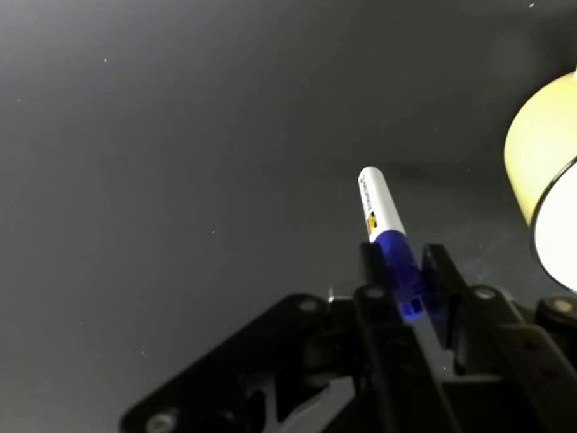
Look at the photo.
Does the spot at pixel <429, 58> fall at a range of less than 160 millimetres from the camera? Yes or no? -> No
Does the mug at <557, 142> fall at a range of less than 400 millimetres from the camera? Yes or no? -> Yes
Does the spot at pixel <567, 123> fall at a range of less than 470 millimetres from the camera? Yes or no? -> Yes
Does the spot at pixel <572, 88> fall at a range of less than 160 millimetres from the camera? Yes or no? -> No
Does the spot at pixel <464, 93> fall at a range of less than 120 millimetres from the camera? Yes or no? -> No
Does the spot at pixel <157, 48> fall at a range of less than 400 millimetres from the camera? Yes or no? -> Yes
